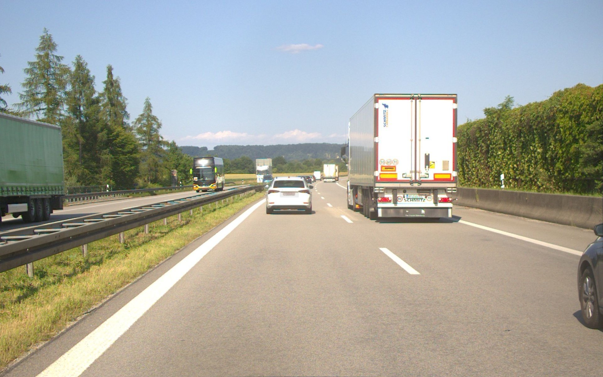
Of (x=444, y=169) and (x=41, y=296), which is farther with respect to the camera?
(x=444, y=169)

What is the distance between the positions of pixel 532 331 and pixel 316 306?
2793 mm

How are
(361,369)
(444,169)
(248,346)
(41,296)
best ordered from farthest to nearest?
(444,169), (41,296), (248,346), (361,369)

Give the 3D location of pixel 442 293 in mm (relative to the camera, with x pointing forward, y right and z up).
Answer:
(13783, 1802, -1336)

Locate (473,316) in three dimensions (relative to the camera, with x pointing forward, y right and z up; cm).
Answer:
(1160, 186, -137)

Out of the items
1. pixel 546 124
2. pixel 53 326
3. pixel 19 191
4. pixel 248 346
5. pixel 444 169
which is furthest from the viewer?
pixel 546 124

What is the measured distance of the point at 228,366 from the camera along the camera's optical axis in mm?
8488

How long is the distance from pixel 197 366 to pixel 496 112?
45975mm

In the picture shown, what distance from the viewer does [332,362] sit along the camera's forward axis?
8802 millimetres

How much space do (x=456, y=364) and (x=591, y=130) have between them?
96.7 feet

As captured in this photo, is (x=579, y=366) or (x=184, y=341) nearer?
(x=579, y=366)

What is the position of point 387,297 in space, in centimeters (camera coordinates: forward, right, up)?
(1323, 106, -134)

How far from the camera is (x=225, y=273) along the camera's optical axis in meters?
16.3

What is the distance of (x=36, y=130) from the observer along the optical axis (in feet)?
133

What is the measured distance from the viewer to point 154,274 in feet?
53.2

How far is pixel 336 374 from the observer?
8.18 m

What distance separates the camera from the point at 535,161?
153 ft

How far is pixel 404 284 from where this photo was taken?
14.8 m

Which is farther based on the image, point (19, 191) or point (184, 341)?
point (19, 191)

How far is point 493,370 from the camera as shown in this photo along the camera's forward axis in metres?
8.39

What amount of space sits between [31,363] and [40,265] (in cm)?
615

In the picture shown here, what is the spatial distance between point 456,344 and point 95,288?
5375mm

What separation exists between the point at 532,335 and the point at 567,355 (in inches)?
43.7
